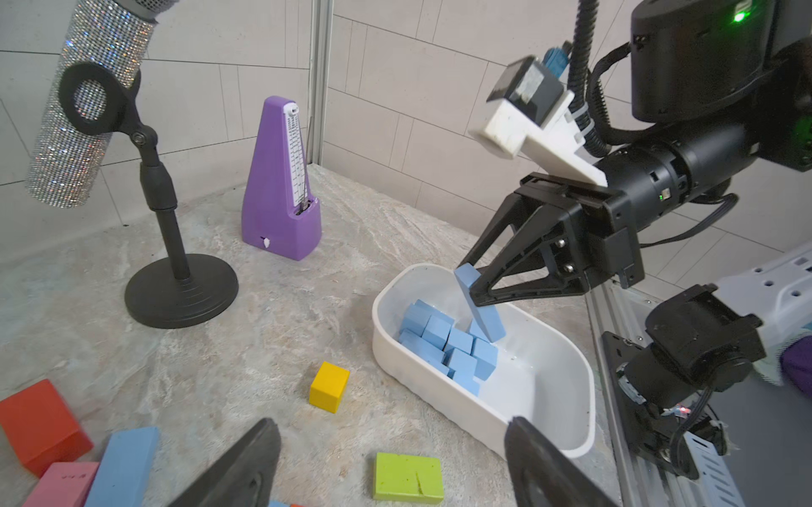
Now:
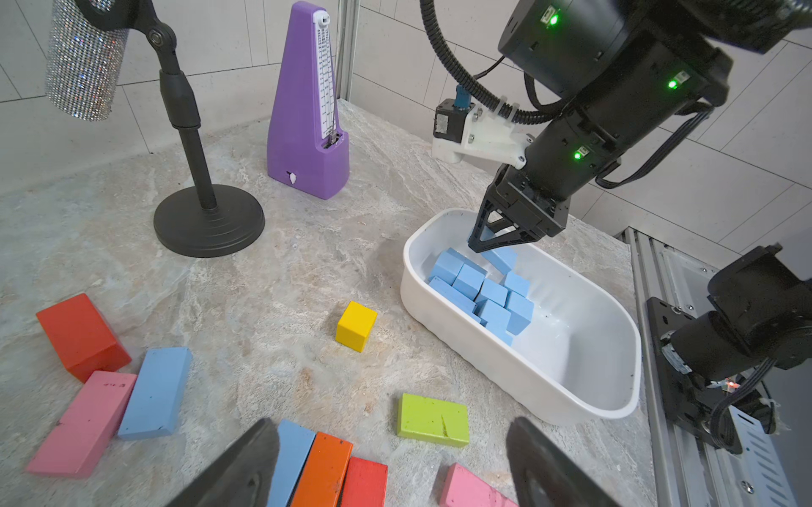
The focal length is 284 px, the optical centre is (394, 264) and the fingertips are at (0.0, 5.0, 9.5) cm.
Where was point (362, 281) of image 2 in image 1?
[335, 339]
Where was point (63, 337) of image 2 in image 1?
[20, 429]
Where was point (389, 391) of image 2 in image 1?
[364, 452]
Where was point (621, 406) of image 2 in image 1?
[581, 443]
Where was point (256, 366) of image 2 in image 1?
[228, 439]
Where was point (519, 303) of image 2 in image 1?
[484, 349]
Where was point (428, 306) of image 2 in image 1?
[397, 360]
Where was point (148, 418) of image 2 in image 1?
out of view
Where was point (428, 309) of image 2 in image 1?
[398, 363]
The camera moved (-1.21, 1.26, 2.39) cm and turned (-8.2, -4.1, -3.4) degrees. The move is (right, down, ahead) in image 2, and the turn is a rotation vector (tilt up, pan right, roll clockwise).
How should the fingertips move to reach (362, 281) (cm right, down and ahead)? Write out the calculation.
Match in image 1: (335, 339)
Lens distortion: small, but non-square pixels can throw off triangulation
Estimated depth ~ 33.3 cm
Right of the camera ~ -3.8 cm
Down from the camera ~ 1.8 cm
From the fingertips = (right, down, depth) - fingertips = (-3.8, 1.8, 33.3) - (0.0, 5.0, 9.5) = (-3.8, -3.2, 23.8) cm
If I closed now, would that point be between the fingertips? no
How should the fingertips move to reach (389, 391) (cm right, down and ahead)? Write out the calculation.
Match in image 1: (364, 452)
Lens distortion: small
Without the rotation = (364, 452) rotated by (8.2, 4.1, 3.4) degrees = (377, 396)
Shift in x = 377 - 389 = -12 px
Pixels from centre = 377 - 394 = -17 px
Depth = (focal length * move right - pixels from centre * move ahead) / shift = (284 * (-1.21) - (-17) * 2.39) / (-12) = (-343.64 - (-40.63)) / (-12) = -303.01 / (-12) = 25.3 cm
Right of the camera ~ -0.4 cm
Down from the camera ~ 10.5 cm
From the fingertips = (right, down, depth) - fingertips = (-0.4, 10.5, 25.3) - (0.0, 5.0, 9.5) = (-0.4, 5.5, 15.8) cm
If I closed now, would that point be between the fingertips? no
